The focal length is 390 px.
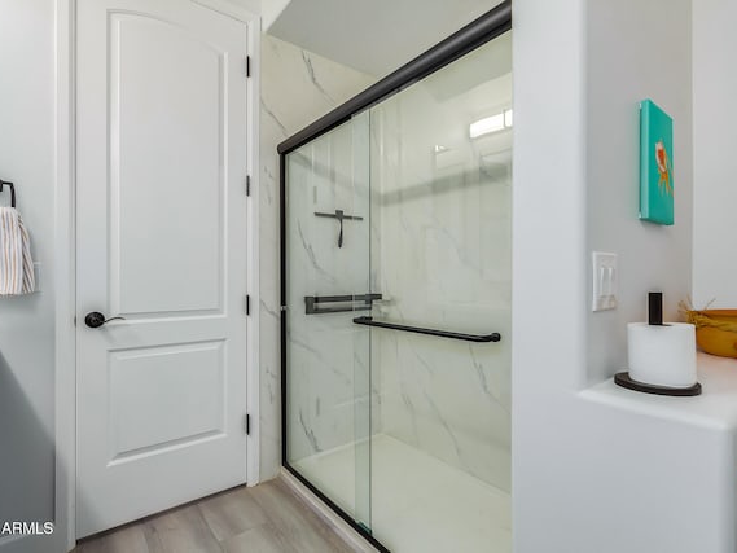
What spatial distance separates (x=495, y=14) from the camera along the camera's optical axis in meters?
1.07

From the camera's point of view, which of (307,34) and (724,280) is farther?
(307,34)

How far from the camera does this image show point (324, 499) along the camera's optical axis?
1.90 metres

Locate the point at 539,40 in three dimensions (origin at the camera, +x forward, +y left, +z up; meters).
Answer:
(0.95, -0.42, 0.58)

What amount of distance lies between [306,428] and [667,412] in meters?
1.83

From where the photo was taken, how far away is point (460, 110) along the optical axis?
78.7 inches

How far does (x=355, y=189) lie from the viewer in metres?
1.97

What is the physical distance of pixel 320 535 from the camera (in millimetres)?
1737

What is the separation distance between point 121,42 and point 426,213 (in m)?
1.67

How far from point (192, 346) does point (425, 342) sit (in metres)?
1.28

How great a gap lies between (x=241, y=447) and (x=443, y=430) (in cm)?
113

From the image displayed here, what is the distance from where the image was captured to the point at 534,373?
969 mm

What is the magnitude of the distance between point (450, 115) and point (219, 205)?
1.31m

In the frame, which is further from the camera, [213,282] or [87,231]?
[213,282]

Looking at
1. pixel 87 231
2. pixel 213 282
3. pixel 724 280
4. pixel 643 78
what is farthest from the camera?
pixel 213 282

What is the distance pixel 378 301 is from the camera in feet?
6.77

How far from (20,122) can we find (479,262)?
2052 mm

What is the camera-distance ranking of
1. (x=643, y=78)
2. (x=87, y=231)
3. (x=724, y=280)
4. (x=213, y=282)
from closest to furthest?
1. (x=643, y=78)
2. (x=724, y=280)
3. (x=87, y=231)
4. (x=213, y=282)

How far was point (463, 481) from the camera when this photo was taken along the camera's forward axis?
2.06 m

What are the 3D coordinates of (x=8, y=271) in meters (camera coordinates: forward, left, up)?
(1.48, 1.35, 0.02)

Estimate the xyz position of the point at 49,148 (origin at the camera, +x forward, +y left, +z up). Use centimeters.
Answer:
(164, 132, 53)

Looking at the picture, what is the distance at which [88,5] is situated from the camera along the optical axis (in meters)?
1.72

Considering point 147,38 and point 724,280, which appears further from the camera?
point 147,38
